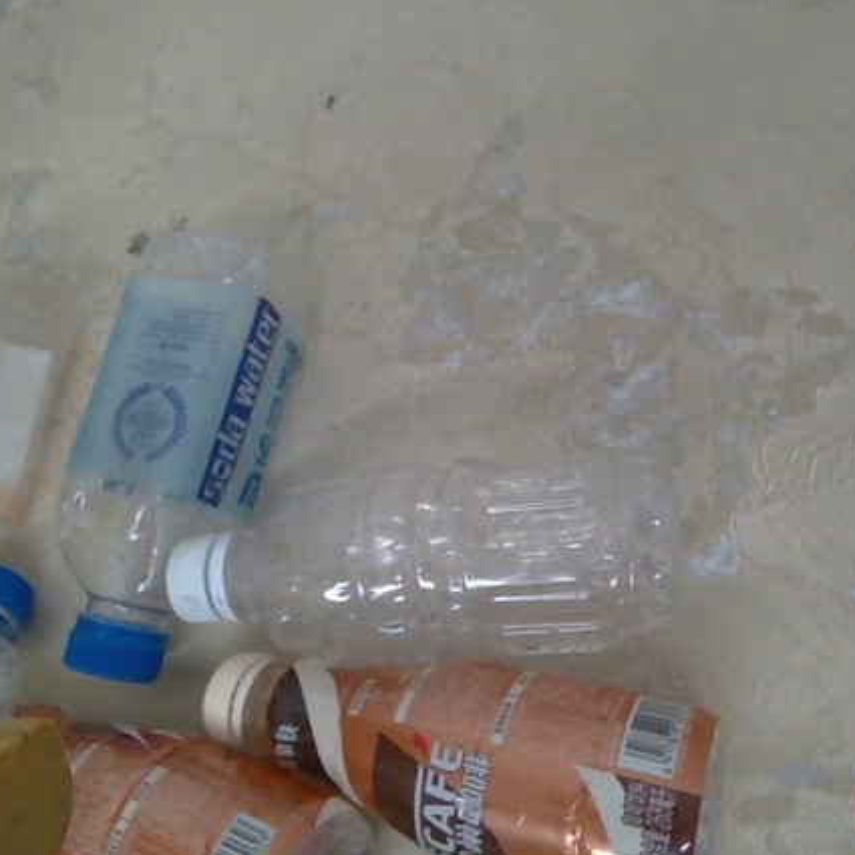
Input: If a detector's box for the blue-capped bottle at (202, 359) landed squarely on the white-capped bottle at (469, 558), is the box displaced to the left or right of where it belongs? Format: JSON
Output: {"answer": "right"}
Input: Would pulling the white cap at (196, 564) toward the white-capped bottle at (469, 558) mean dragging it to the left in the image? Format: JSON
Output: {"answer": "no"}
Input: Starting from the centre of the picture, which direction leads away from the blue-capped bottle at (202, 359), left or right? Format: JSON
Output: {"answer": "right"}
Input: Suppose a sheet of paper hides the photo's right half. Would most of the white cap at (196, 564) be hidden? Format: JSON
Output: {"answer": "no"}
